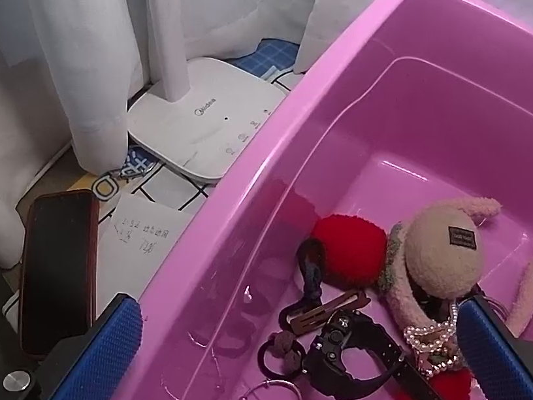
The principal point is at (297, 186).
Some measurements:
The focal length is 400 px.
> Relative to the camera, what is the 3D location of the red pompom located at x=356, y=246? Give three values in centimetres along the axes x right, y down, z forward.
(4.3, 4.5, 30.8)
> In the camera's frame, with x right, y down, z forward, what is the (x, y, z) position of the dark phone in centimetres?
(-21.2, 7.4, 30.0)
